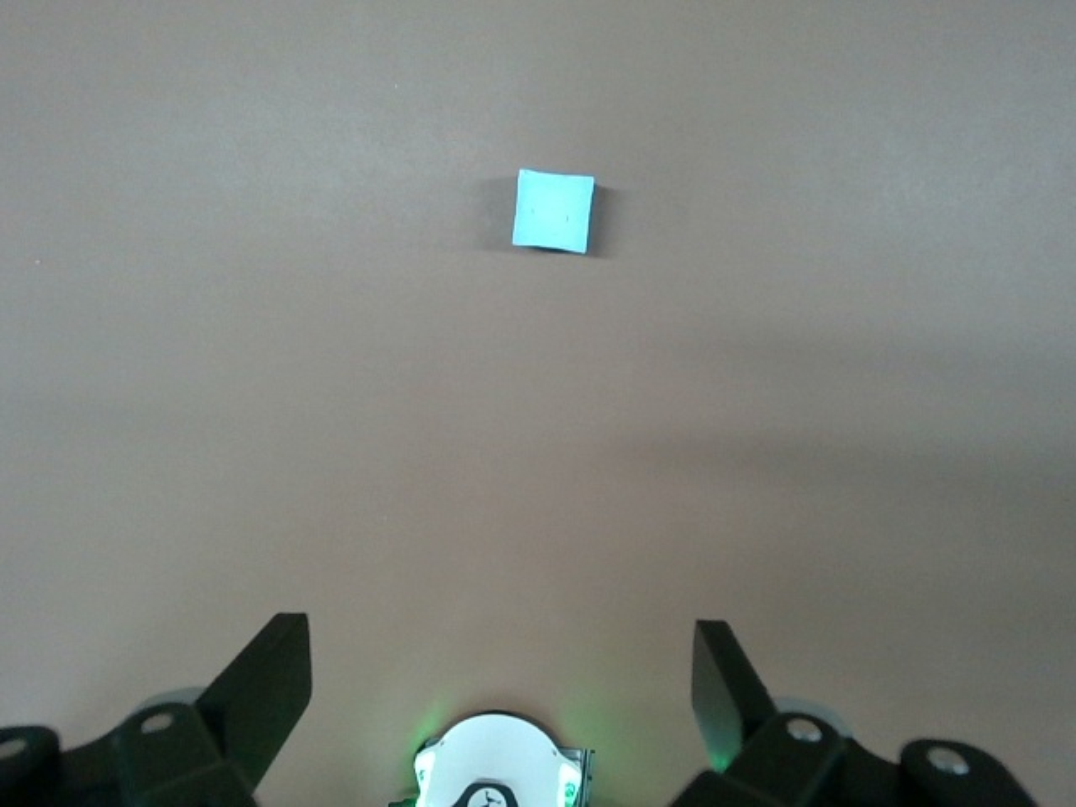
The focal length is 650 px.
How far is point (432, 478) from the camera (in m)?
0.648
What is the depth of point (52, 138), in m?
0.585
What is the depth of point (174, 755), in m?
0.095
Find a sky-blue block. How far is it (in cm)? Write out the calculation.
Location: (555, 210)
Opposite edges: (515, 206), (590, 215)
Size in the image = sqrt((590 - 515)^2 + (215 - 206)^2) = 76 px
True size ≈ 6.1 cm
Depth = focal length * true size / size in the image = 650 * 6.1 / 76 = 52.2 cm
